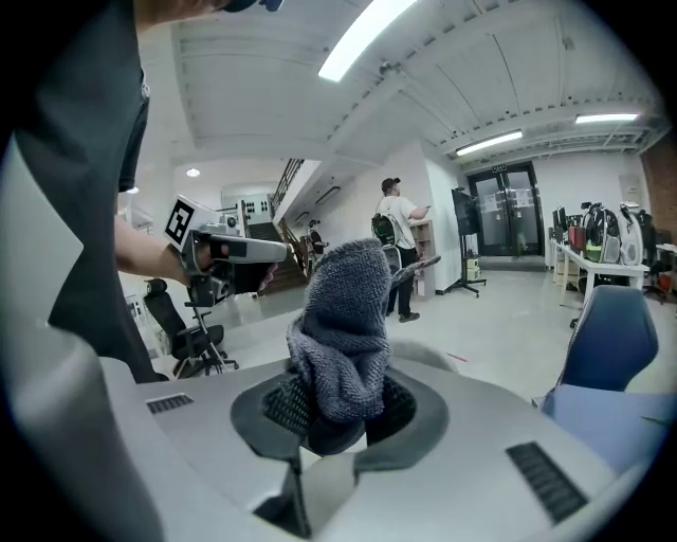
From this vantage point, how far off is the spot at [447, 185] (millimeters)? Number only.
2761
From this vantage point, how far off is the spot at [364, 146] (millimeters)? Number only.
2539
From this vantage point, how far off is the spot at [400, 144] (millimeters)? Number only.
2547
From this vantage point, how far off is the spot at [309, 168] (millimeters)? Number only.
2980
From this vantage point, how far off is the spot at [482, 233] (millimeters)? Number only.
3839
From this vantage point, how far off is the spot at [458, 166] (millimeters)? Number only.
3255
